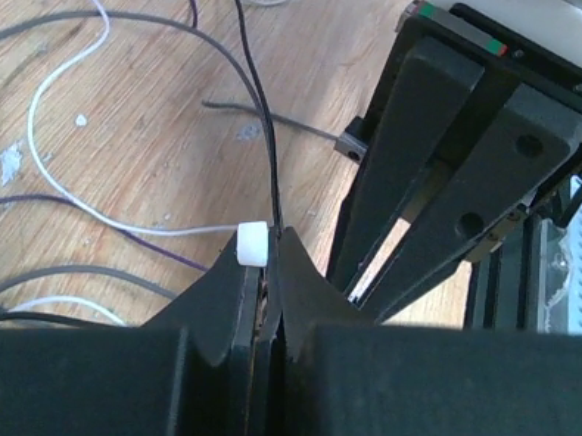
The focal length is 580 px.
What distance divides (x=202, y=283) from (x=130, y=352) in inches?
2.69

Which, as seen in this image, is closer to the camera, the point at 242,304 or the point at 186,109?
the point at 242,304

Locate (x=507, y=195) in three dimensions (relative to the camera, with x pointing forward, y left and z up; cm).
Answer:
(17.4, -6.4, 0.7)

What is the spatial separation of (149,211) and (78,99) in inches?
2.19

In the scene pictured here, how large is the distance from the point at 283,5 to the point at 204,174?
0.132 m

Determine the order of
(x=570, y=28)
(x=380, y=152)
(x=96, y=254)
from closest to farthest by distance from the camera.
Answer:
(x=570, y=28) < (x=380, y=152) < (x=96, y=254)

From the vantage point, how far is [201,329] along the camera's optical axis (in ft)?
0.266

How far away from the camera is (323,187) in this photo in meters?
0.307

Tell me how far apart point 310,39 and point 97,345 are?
0.325 m

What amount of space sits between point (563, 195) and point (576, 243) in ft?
0.142

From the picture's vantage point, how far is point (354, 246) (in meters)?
0.199

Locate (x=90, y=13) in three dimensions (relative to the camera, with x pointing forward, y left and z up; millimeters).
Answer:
(251, 91, 92)

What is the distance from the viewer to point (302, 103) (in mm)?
317

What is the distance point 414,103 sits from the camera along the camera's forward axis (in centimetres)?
17.4

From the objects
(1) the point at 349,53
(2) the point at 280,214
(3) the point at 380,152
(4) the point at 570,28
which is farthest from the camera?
(1) the point at 349,53

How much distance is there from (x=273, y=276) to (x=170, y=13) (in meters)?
0.214

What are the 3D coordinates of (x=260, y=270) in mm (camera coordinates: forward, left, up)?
(110, 6, -10)

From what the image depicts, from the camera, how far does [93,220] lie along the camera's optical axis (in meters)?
0.224

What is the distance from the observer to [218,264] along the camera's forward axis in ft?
0.366

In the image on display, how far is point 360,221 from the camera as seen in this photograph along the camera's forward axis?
19.6 cm

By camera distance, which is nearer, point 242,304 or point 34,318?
point 242,304

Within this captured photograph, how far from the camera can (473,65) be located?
167 millimetres

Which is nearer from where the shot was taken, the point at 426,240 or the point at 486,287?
the point at 426,240
